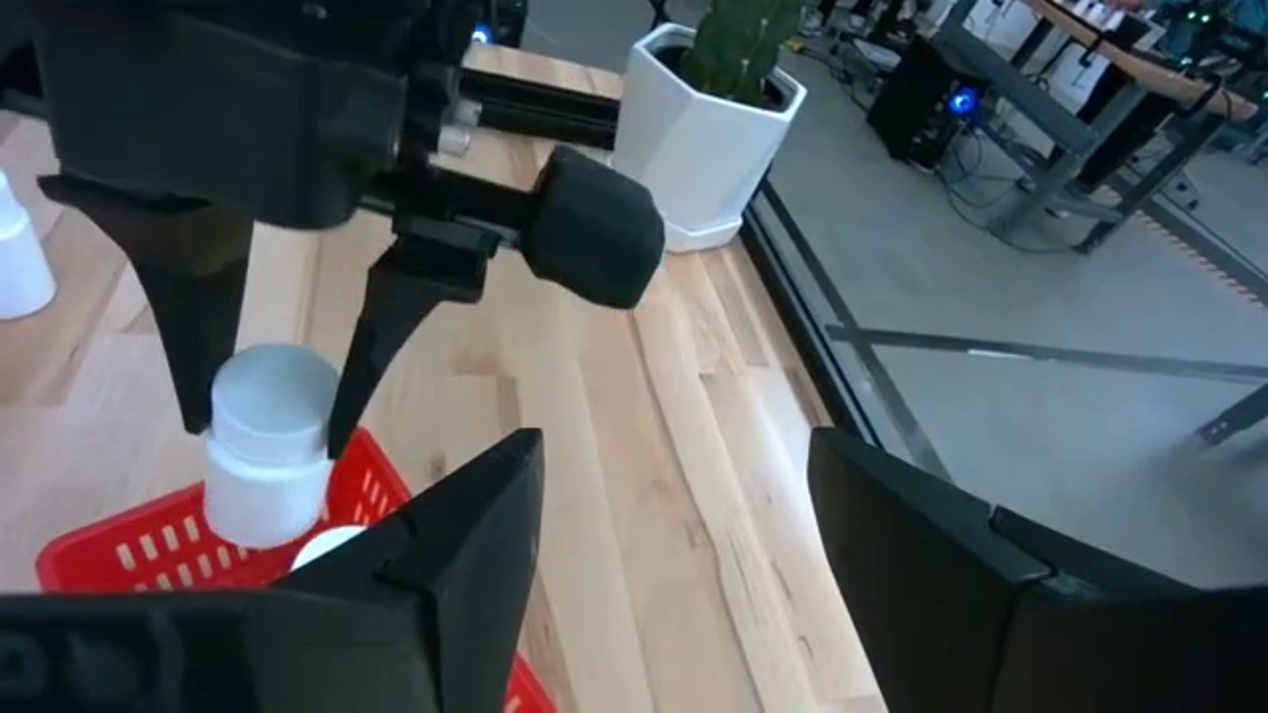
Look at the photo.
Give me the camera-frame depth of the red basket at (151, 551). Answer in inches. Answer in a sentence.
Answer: Looking through the camera, the red basket at (151, 551) is about 9.4 in away.
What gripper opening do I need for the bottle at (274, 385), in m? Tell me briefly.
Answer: The true width of the bottle at (274, 385) is 0.036 m.
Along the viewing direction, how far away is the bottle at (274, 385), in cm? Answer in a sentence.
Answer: The bottle at (274, 385) appears at a camera distance of 19.4 cm.
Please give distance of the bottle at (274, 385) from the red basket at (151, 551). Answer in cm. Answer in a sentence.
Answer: In the real scene, the bottle at (274, 385) and the red basket at (151, 551) are separated by 10.7 cm, point to point.
